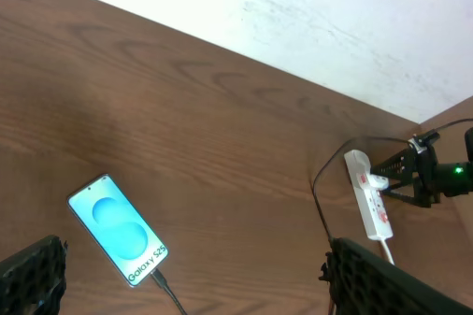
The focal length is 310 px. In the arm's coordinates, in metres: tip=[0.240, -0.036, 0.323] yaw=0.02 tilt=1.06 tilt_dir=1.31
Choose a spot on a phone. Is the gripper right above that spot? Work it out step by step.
Phone: pixel (132, 245)
Spot straight below the gripper: (64, 307)
Gap right in the picture ≈ 0.069 m
Gap up in the picture ≈ 0.077 m
Picture right, in the arm's axes = (cos(yaw), sin(yaw)) = (cos(0.02), sin(0.02)) = (1.000, 0.020)
Picture up, in the arm's axes = (-sin(yaw), cos(yaw)) = (-0.020, 1.000)
Move = gap right * picture right + gap up * picture up = 0.069 * (1.000, 0.020) + 0.077 * (-0.020, 1.000) = (0.067, 0.078) m
Goal = tip + move = (0.240, -0.036) + (0.067, 0.078) = (0.307, 0.042) m
Distance to move = sqrt(0.067^2 + 0.078^2) = 0.103 m
Lined up (within 0.02 m)? 0.103 >= 0.02, so no
